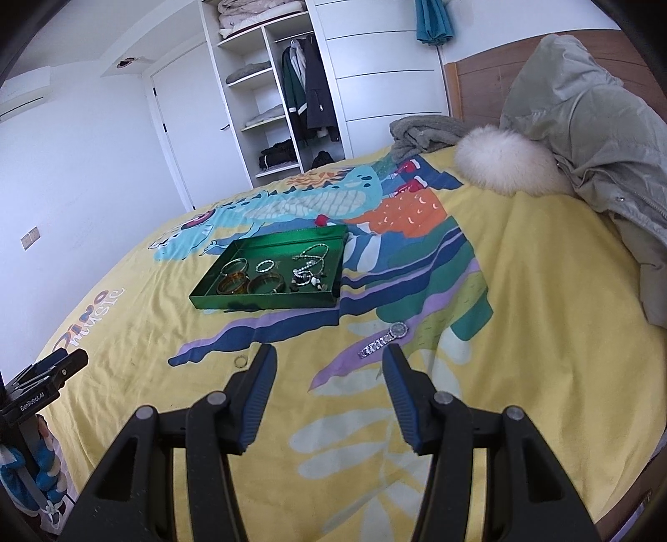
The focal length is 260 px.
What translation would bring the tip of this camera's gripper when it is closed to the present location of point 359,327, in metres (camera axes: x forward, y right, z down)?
(0.213, 0.038, 0.026)

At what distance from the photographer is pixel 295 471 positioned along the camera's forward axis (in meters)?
0.207

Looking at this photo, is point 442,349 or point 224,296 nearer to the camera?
point 442,349

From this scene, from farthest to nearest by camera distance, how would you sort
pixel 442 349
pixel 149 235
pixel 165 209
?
pixel 165 209 → pixel 149 235 → pixel 442 349

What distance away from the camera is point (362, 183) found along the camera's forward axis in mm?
841

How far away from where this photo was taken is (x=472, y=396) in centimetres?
20.1

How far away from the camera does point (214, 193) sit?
7.666ft

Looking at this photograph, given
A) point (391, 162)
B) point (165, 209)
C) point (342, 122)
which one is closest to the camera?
point (391, 162)

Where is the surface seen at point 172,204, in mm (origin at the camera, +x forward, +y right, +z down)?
(2252, -1675, -808)

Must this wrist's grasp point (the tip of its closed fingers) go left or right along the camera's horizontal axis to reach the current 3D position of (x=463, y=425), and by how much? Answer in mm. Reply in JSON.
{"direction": "right", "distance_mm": 38}

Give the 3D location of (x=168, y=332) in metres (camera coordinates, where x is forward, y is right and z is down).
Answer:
(0.439, -0.331, 0.105)

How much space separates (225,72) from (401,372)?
2.037 metres

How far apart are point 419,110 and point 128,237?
2.461 metres

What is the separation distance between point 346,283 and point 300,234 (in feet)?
0.725

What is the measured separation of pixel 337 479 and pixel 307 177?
3.779ft

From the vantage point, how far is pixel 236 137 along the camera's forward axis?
148.0cm

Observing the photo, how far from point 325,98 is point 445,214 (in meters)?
1.384

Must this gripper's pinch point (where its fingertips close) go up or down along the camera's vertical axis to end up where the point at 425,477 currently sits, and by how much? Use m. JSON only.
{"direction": "down", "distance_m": 0.136}

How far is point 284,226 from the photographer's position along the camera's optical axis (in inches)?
26.59

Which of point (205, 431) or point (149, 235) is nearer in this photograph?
point (205, 431)

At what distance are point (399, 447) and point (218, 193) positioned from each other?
2.671 m

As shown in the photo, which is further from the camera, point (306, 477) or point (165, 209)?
point (165, 209)

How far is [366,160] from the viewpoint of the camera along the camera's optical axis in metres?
1.143

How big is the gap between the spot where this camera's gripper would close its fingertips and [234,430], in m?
0.072

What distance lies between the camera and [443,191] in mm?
473

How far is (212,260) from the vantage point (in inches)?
24.73

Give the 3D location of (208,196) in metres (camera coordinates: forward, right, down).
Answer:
(2.359, -1.279, -0.885)
